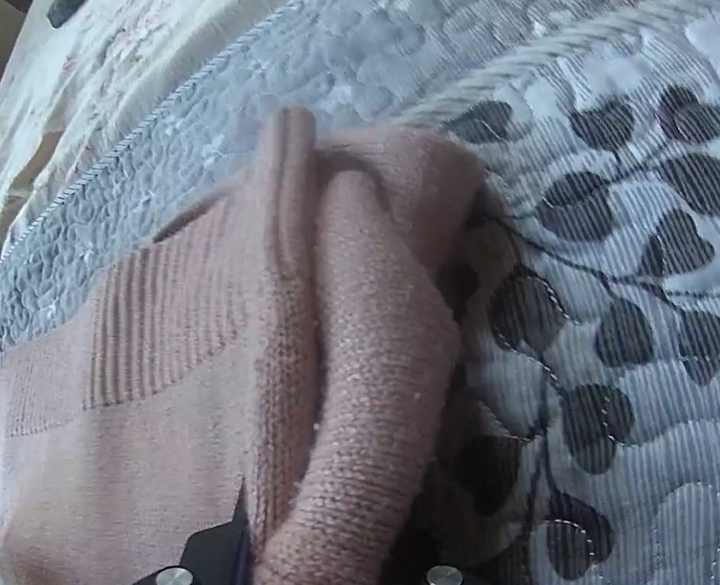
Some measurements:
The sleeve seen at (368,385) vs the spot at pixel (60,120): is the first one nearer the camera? yes
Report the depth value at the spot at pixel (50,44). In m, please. roughly 0.777 metres
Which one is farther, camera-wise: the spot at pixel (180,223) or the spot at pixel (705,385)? the spot at pixel (180,223)
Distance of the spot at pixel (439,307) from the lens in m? roughly 0.110 metres
